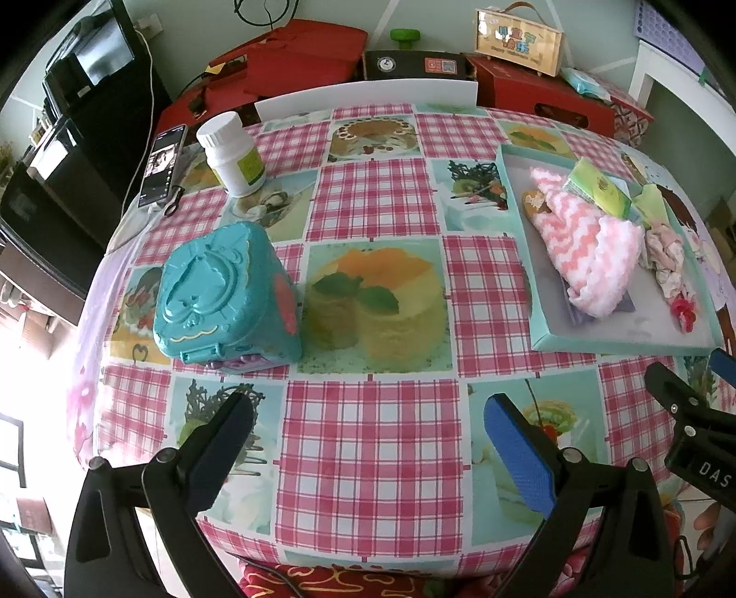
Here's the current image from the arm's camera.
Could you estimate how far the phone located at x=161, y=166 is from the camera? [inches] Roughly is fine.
Around 13 in.
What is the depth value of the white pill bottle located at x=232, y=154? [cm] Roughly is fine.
Around 24 cm.
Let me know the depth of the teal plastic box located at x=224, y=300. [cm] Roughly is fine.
Around 13 cm.
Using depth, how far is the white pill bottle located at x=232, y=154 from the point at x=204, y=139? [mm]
Around 37 mm.
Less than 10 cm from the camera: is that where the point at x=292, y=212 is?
No.
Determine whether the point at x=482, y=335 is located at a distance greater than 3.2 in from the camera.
Yes.
